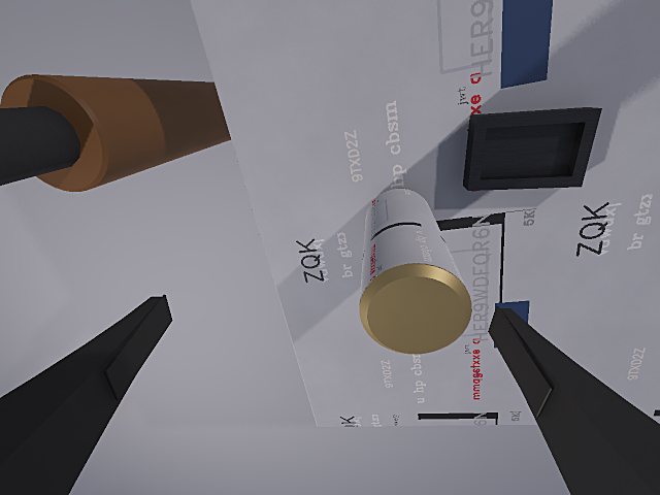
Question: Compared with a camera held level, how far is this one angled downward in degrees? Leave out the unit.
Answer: 63

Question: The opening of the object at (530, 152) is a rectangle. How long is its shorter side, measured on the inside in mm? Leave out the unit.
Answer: 36

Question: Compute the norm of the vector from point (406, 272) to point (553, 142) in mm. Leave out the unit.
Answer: 169

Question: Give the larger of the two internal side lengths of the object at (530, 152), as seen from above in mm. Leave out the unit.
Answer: 61

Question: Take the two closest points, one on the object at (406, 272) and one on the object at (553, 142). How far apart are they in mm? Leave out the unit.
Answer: 29

